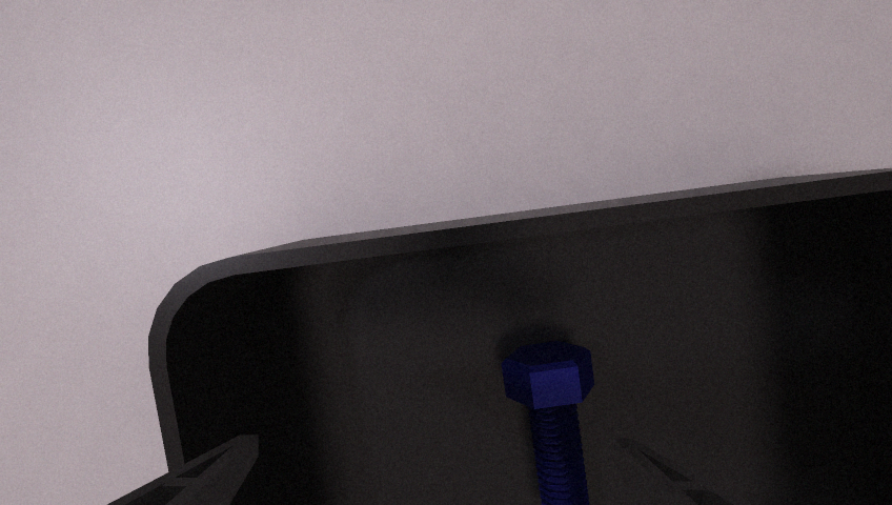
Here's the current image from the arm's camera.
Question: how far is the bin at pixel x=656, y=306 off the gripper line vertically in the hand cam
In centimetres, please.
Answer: up 2.0 centimetres

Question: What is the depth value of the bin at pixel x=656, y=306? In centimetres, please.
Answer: approx. 17.5 centimetres

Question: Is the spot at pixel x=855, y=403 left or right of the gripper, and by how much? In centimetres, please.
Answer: right 14.5 centimetres

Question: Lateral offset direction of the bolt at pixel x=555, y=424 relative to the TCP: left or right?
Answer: right

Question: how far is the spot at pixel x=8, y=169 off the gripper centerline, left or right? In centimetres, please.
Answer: left 14.7 centimetres

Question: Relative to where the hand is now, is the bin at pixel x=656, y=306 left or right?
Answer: right

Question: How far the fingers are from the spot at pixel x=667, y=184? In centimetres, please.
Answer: approx. 11.8 centimetres

